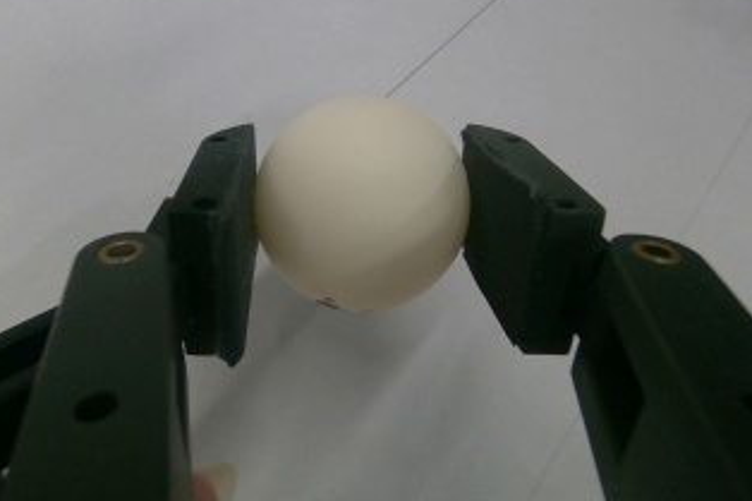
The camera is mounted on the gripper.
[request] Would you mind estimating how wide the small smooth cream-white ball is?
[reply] 4.2 centimeters
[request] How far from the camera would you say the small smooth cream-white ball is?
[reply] 9.6 centimeters
